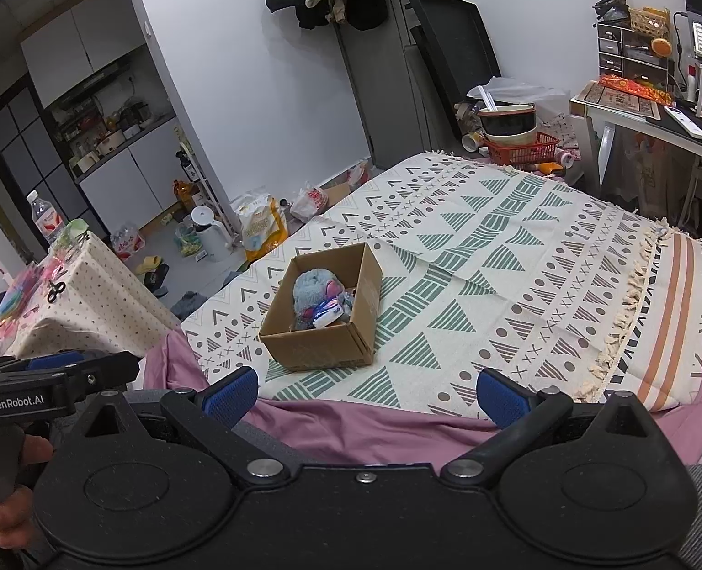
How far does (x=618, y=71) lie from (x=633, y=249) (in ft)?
1.808

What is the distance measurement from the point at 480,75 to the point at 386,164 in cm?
103.0

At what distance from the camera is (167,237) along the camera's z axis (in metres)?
2.192

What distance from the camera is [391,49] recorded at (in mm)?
1320

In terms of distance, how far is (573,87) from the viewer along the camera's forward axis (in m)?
0.813

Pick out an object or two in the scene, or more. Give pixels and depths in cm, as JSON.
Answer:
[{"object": "pink sheet", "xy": [379, 432], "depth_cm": 40.8}]

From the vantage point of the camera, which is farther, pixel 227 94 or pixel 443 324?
pixel 227 94

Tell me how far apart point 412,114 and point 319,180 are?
0.624m

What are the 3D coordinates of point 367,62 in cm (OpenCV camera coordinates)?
(7.2, -114.9, 149.3)

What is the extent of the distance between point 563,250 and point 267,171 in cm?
144.8

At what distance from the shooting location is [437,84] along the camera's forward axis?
0.907 meters

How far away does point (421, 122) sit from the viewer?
1524mm

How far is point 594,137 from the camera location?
1.993 ft

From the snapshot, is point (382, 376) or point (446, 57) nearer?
point (382, 376)

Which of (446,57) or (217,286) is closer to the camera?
(446,57)

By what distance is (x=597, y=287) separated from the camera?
467 mm

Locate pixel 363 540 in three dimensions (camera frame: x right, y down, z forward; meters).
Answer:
(0.001, 0.037, 0.039)

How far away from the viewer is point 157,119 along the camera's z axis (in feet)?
6.993
